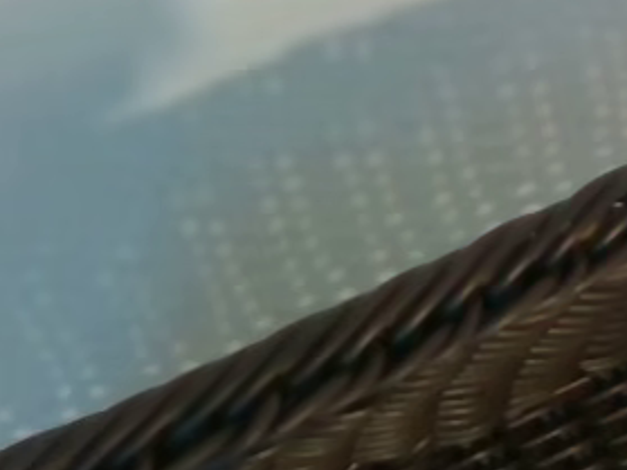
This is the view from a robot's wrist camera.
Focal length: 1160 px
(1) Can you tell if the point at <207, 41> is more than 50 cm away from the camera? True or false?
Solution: false
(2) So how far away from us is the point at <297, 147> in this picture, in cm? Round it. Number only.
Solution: 24
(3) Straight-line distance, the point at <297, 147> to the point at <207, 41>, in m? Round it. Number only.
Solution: 0.03
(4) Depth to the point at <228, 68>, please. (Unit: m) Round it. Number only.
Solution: 0.23
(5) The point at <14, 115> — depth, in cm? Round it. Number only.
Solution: 22
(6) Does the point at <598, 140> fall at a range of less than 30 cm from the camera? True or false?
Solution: true
